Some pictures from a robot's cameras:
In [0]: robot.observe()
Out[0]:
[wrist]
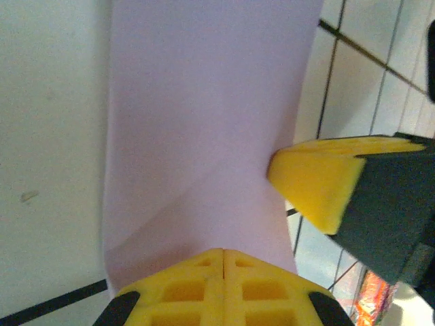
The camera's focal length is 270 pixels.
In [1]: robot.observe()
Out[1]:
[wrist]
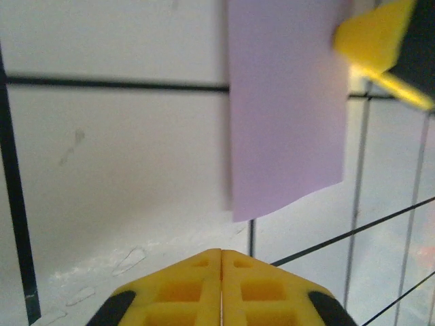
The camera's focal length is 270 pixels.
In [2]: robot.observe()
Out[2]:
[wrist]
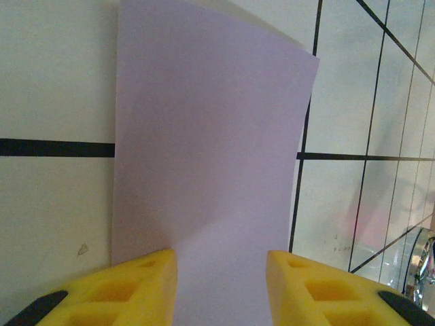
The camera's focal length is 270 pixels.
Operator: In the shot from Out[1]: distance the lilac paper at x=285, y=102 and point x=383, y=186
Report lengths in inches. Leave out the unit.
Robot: 5.3
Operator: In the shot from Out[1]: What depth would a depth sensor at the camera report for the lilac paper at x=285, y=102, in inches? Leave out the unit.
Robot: 5.7
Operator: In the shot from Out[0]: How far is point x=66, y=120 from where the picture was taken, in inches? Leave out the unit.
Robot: 2.5
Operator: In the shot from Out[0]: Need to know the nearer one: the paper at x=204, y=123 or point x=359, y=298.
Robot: paper at x=204, y=123
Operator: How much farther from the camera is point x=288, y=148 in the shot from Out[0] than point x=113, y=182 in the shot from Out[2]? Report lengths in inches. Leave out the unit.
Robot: 2.0
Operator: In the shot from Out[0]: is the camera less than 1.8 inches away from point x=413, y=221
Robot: no
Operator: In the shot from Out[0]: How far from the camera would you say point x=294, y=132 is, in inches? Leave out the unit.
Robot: 5.4
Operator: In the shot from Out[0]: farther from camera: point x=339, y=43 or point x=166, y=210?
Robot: point x=339, y=43
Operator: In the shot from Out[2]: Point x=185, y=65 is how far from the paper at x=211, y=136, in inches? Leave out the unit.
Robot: 1.0
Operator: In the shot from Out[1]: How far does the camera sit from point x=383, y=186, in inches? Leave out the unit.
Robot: 8.6
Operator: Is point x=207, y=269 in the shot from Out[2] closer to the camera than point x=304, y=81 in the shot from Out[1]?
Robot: yes
